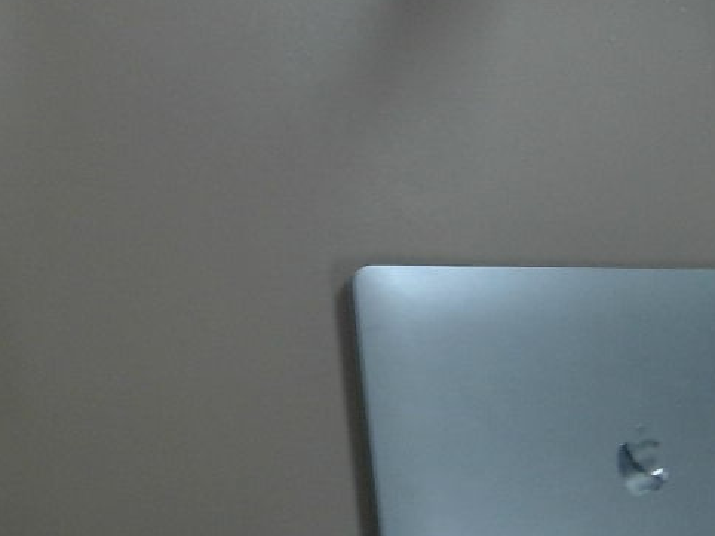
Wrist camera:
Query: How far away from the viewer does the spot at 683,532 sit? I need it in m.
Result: about 0.381 m
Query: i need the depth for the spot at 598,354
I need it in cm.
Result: about 39.7 cm
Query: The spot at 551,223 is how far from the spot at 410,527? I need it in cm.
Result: about 19.7 cm
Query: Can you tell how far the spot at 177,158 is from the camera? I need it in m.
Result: about 0.366 m
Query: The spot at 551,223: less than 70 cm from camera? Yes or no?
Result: yes
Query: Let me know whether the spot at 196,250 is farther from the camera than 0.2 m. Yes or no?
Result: yes
